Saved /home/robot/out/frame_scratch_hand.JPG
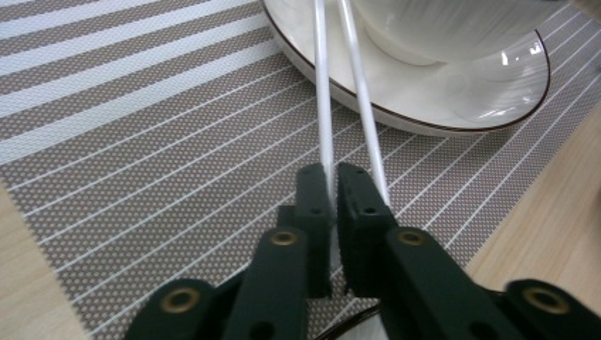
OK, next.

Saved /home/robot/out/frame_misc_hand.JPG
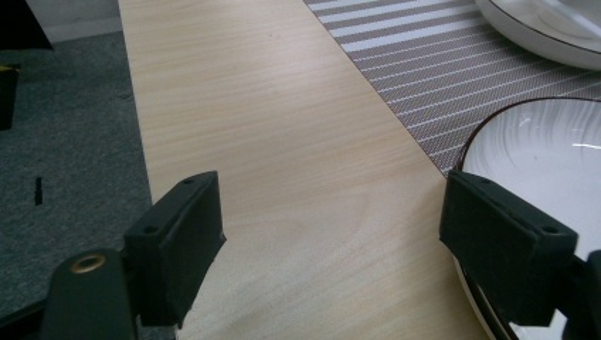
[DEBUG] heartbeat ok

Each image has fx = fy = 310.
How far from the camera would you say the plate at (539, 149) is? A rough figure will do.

18 cm or so.

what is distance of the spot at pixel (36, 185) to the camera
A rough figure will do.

Depth: 90 cm.

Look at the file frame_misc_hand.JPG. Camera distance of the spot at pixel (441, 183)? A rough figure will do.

Approximately 19 cm.

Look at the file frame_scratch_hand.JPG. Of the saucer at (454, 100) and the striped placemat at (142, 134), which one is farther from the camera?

The saucer, by depth.

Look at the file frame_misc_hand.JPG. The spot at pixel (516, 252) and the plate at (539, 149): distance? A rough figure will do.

They're about 15 cm apart.

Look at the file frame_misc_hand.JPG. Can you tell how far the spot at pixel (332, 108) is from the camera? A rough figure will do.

22 cm, roughly.

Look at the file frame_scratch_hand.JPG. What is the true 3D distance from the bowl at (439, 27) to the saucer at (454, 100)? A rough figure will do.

Roughly 6 cm.

